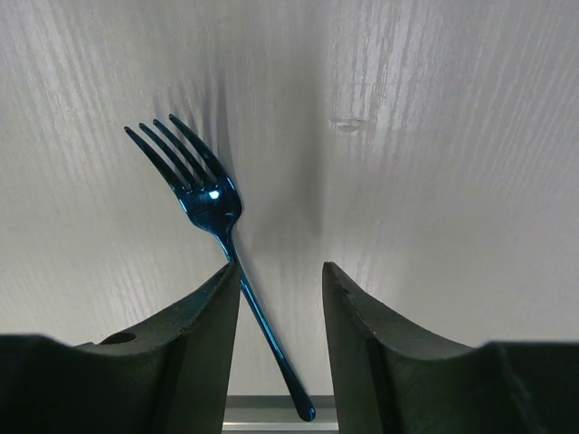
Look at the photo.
Tell me whether the blue fork is left or right of the end effector.
Left, as far as I can tell.
From where this photo was taken, how far away is the blue fork?
14.3 centimetres or so.
